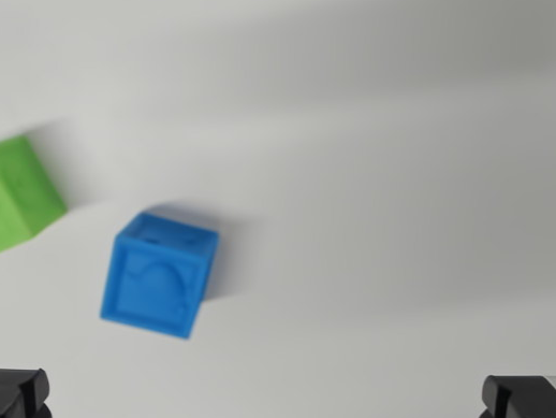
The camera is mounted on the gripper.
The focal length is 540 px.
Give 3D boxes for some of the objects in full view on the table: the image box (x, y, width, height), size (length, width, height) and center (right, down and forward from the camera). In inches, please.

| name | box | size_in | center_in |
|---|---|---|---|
| blue cube block | [102, 214, 117, 124] | [2.2, 2.2, 2.0] | [-2.8, 1.5, 13.3] |

